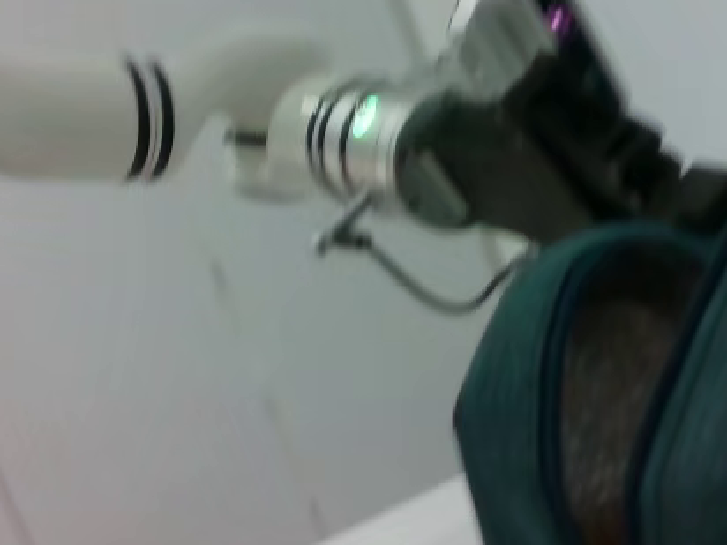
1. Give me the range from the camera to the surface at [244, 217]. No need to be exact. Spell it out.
Four feet.
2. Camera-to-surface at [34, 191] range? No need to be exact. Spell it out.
Four feet.
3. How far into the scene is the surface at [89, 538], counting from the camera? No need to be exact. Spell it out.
Four feet.
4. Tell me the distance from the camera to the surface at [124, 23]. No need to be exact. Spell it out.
Four feet.
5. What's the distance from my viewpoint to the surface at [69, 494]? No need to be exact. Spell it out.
Four feet.
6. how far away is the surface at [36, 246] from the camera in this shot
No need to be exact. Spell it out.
Four feet.
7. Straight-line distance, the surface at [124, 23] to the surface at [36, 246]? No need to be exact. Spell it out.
One foot.
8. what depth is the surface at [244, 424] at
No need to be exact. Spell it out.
Four feet.
